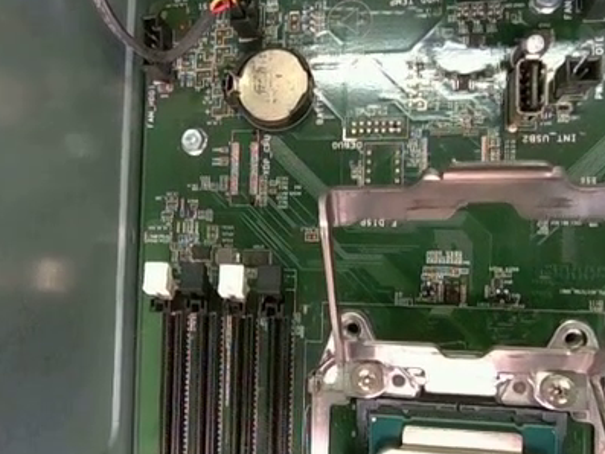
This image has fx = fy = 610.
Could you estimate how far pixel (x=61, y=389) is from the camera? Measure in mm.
139
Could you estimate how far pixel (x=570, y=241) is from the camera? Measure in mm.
156
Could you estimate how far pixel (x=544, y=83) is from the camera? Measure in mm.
150
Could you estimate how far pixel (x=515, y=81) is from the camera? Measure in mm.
151
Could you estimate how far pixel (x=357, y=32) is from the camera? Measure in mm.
170
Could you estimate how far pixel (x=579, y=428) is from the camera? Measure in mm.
149
